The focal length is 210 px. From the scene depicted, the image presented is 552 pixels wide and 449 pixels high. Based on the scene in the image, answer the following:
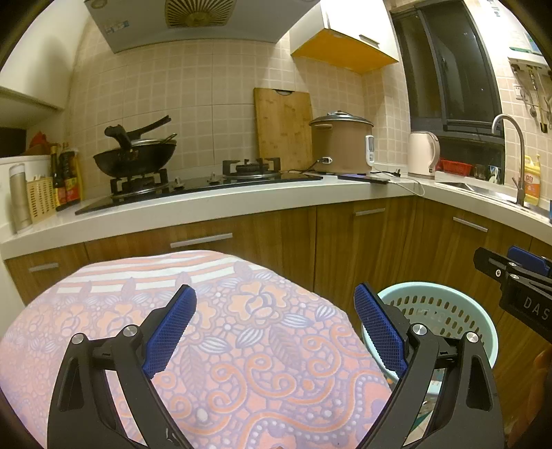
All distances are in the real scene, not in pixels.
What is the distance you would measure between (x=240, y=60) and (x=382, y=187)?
3.031 ft

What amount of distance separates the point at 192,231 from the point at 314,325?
0.330m

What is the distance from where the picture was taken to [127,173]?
20.93 inches

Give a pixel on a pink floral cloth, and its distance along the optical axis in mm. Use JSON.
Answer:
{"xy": [241, 345], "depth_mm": 205}

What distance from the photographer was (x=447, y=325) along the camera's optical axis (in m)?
0.310

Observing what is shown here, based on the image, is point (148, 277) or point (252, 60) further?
point (252, 60)

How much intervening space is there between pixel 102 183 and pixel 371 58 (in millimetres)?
1573

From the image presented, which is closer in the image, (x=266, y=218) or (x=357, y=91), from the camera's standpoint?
(x=266, y=218)

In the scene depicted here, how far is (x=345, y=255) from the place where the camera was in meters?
0.642

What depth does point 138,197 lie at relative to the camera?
0.485 m

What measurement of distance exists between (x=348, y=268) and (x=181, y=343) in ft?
1.909

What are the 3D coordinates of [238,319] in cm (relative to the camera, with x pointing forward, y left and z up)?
(24.5, 4.7, -11.2)

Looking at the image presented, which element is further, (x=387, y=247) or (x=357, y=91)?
(x=357, y=91)

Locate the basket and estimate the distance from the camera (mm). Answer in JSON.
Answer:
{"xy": [448, 311], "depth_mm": 313}

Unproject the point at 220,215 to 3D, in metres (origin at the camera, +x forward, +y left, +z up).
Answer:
(0.446, 0.118, 0.029)

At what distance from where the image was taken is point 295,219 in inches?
20.98

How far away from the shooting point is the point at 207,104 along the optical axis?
2.794 ft

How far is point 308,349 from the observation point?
0.642ft

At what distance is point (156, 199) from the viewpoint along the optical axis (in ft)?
1.448
